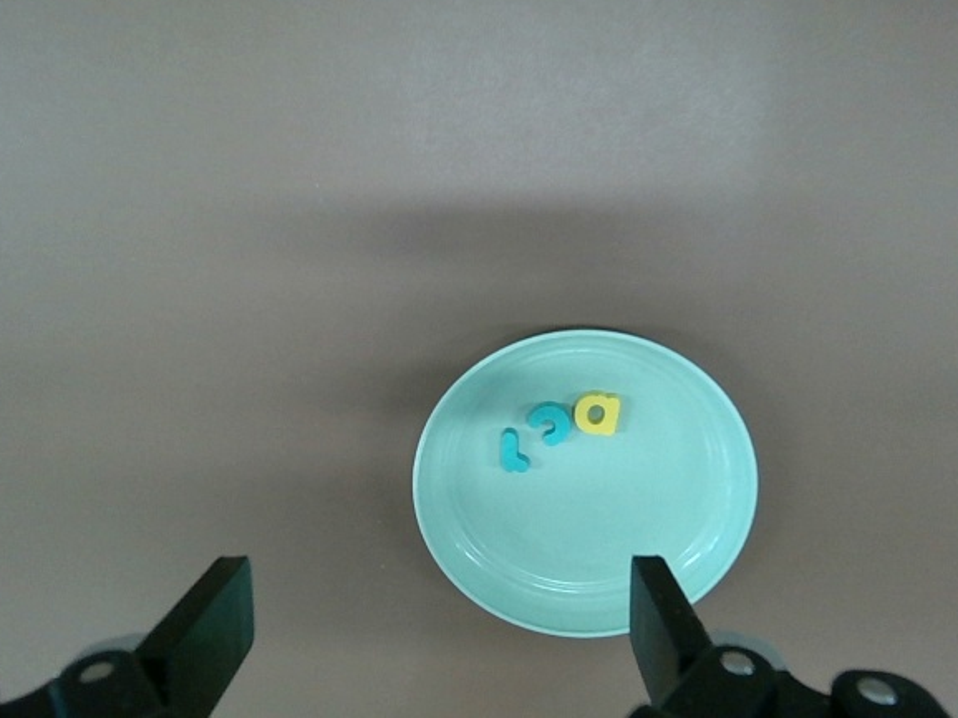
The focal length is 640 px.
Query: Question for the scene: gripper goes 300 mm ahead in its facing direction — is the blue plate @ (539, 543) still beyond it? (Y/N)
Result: N
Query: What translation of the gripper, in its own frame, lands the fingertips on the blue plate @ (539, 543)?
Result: 45 mm to the right / 94 mm down / 231 mm forward
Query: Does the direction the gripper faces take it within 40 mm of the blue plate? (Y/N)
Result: N
